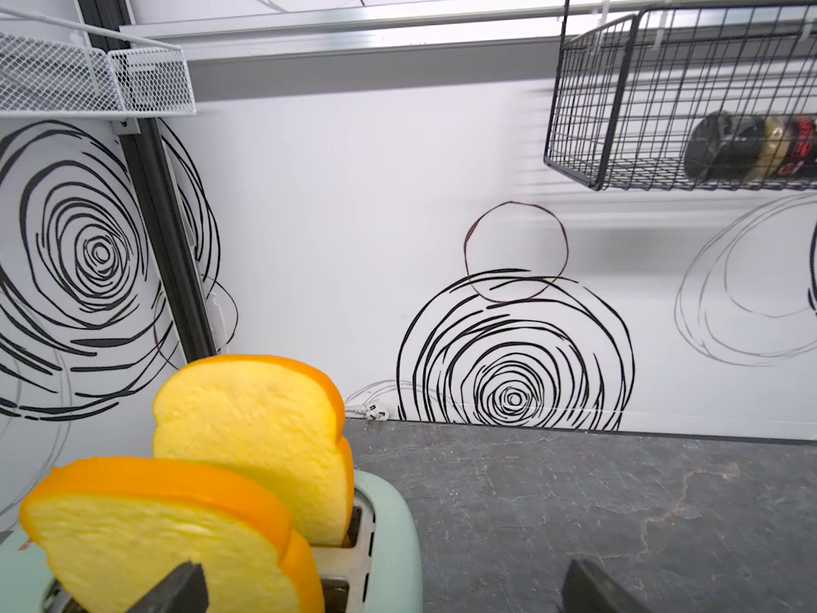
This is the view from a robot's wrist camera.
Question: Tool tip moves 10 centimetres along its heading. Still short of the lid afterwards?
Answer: yes

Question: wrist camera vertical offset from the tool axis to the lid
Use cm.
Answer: 9.1 centimetres up

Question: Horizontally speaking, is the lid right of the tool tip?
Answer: yes

